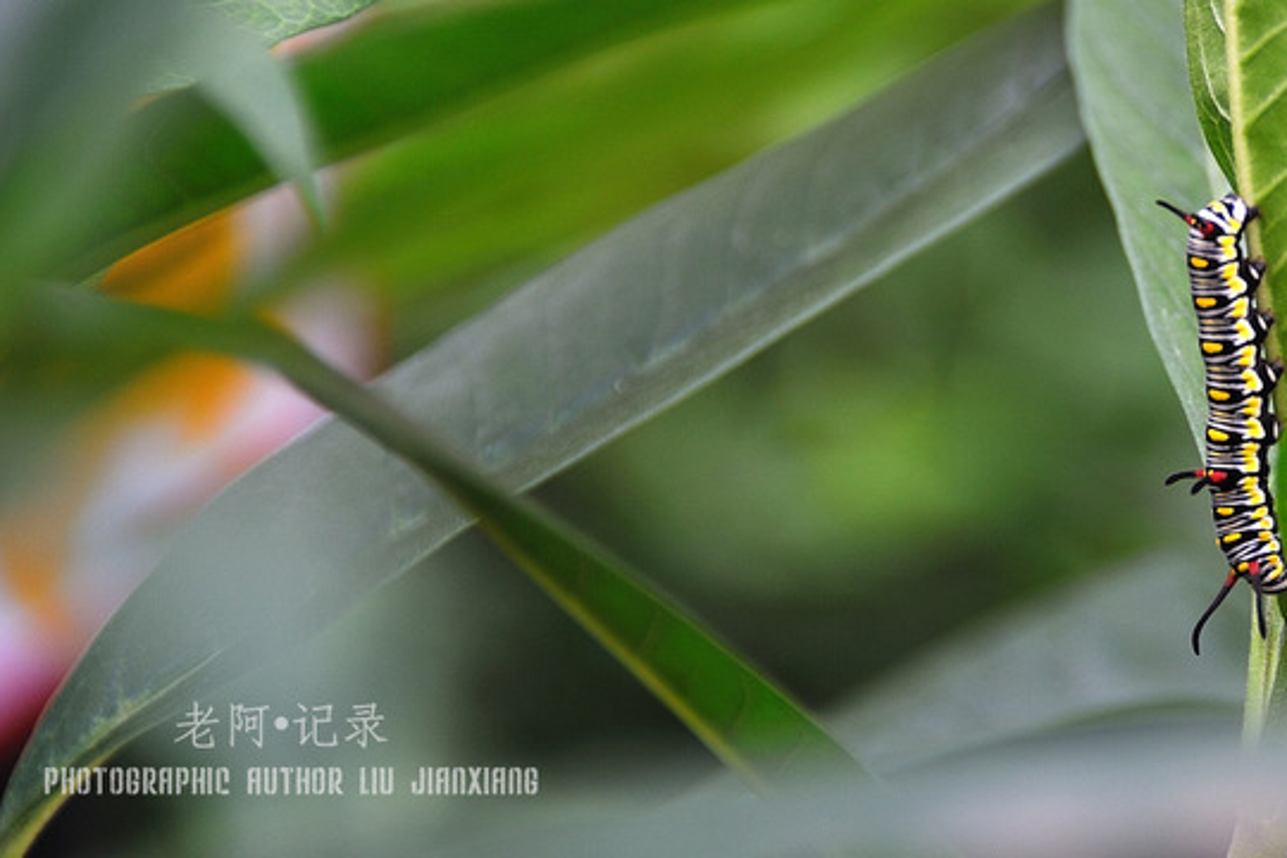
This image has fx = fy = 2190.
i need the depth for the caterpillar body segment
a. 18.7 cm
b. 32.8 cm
a

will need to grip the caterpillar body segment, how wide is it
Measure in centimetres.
0.5 cm

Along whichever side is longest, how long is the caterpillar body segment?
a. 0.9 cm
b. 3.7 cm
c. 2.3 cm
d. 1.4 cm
b

